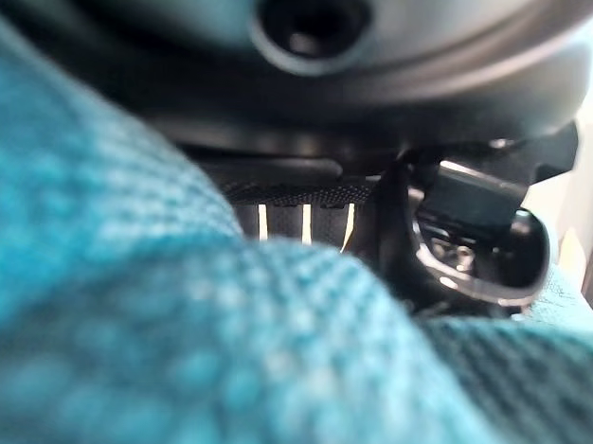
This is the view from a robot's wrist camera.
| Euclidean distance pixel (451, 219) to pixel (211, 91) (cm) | 6.0 |
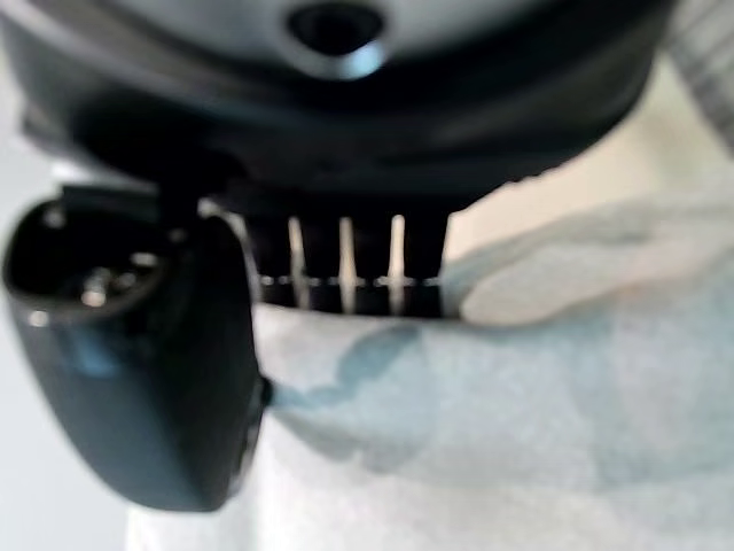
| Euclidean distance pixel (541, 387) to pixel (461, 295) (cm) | 4.4 |
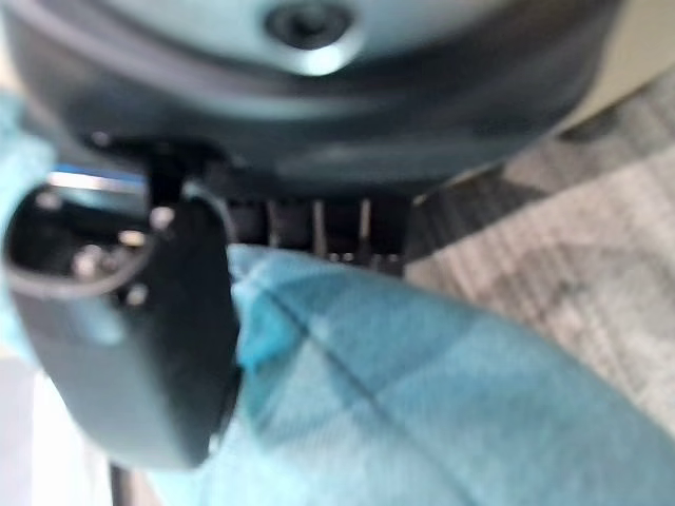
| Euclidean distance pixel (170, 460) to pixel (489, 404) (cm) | 7.7 |
